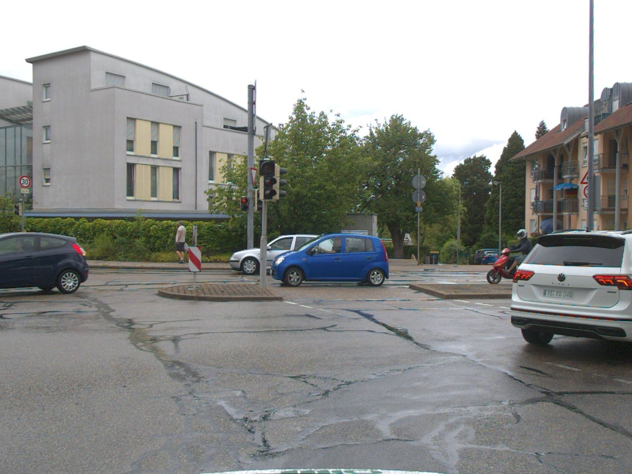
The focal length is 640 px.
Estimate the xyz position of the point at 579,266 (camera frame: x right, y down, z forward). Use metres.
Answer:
(3.35, 0.36, 8.20)

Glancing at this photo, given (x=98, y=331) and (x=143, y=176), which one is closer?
(x=98, y=331)

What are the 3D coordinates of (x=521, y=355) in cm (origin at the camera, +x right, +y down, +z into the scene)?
(276, 152, 868)

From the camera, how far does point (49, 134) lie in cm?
4391

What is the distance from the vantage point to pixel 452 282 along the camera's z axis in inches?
773

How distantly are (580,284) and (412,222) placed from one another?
147 feet

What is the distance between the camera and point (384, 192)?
52932 mm

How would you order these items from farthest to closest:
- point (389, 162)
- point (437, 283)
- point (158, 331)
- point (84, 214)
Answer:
point (389, 162), point (84, 214), point (437, 283), point (158, 331)

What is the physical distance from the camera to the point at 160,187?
42.9m

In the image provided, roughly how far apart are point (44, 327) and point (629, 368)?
28.5ft

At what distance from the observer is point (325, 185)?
27234mm

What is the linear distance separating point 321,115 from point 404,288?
1435 centimetres

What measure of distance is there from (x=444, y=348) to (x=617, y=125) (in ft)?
122

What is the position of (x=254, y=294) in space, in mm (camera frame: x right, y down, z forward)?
(-1469, 1296, 15075)

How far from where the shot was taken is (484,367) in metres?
7.88

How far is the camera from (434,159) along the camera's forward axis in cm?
4905

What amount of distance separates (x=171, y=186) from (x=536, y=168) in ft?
114

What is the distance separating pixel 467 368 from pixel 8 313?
30.6 ft

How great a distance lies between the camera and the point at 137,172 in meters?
41.3

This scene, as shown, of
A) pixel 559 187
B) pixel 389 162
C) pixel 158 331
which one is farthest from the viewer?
pixel 559 187

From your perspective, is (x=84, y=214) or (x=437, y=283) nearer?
(x=437, y=283)

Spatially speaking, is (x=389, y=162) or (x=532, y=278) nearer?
(x=532, y=278)

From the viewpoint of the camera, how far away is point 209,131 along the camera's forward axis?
46809mm
